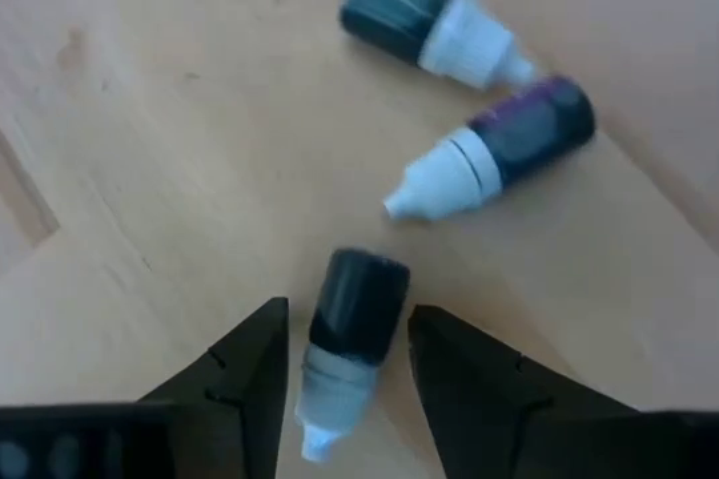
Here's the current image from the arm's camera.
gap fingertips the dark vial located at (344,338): 16 millimeters.
